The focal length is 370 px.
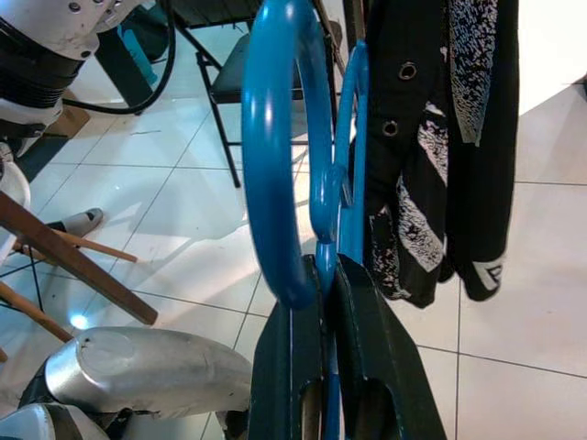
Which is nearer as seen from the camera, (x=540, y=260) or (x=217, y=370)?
(x=217, y=370)

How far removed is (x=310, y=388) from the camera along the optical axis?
0.063 metres

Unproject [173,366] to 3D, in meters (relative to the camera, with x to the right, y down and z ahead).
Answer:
(-0.136, 0.173, 0.419)

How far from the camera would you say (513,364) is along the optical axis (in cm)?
77.5

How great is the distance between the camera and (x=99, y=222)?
1466 mm

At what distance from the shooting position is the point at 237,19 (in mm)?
962

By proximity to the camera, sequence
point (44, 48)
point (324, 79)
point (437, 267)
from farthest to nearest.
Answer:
1. point (437, 267)
2. point (44, 48)
3. point (324, 79)

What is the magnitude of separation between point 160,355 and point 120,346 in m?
0.045

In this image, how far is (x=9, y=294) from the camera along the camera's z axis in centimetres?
101.3

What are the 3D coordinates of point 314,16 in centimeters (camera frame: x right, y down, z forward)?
(0.4, -3.9, 7.3)

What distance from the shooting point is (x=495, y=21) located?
9.45 inches

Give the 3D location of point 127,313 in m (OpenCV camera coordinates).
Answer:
(-0.534, 0.324, 1.190)

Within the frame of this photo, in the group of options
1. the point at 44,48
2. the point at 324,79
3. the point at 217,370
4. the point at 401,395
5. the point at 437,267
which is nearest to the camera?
the point at 401,395

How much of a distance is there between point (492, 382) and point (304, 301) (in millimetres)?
873

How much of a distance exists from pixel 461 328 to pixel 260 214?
896mm

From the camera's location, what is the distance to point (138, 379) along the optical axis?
1.258 ft

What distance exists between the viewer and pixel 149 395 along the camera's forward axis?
39.7 cm

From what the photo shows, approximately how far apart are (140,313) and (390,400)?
1.153m

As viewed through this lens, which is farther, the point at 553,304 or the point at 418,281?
the point at 553,304

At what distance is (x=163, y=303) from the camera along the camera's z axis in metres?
1.162

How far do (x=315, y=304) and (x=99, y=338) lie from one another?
384 mm

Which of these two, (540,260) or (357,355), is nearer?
(357,355)

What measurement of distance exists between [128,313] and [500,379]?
96.5 cm
